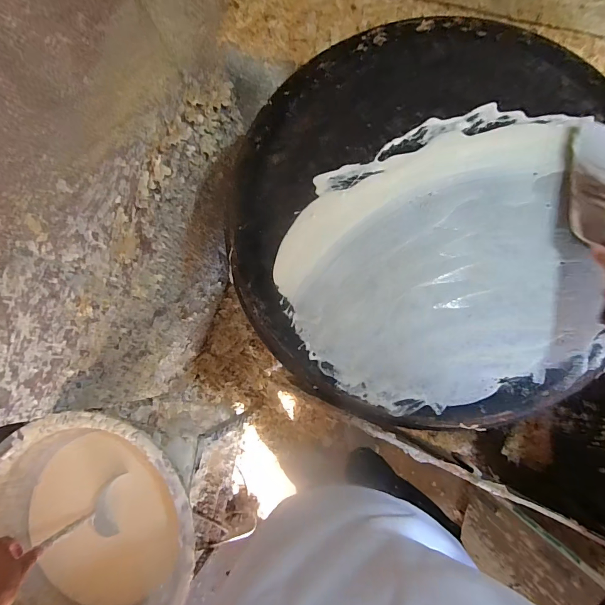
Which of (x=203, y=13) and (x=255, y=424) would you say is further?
(x=255, y=424)

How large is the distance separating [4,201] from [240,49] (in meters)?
0.554

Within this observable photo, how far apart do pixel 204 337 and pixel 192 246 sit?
0.367 m

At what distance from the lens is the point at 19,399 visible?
1.806 feet

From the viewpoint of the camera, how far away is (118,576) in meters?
0.670

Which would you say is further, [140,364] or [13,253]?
[140,364]

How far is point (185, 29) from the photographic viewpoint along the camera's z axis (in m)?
0.666

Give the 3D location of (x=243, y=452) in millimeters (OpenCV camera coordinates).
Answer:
(-199, 507, 1220)

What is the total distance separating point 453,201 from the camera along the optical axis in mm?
555

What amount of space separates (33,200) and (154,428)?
486 mm

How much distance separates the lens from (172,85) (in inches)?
26.51

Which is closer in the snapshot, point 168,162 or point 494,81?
point 494,81

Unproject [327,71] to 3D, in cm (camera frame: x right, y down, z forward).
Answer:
(3.9, -36.6, 60.5)

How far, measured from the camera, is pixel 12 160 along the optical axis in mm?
443

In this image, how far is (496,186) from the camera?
0.558 m

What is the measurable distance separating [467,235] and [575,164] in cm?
16.9

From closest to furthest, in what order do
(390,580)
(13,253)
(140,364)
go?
(390,580)
(13,253)
(140,364)

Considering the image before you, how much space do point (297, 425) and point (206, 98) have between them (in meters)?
0.970

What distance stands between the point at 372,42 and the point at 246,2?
28.3cm

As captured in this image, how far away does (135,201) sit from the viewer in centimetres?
67.2

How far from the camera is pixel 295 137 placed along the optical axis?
589 millimetres

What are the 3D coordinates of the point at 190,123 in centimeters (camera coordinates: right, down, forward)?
(-22.7, -36.0, 75.9)

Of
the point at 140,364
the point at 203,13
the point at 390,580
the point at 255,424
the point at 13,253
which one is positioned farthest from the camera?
the point at 255,424
